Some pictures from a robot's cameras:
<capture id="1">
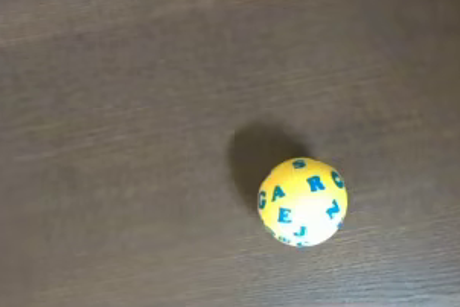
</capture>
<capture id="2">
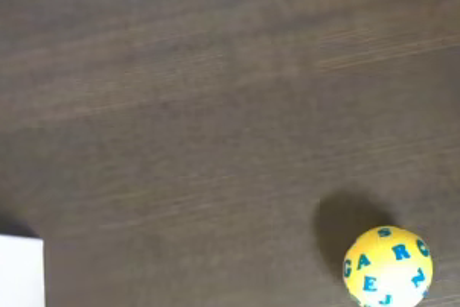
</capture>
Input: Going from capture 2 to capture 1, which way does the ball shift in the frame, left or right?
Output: Left
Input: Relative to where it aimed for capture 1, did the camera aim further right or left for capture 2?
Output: Left
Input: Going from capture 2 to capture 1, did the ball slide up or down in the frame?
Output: Up
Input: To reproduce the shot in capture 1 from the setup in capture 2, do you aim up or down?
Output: Down
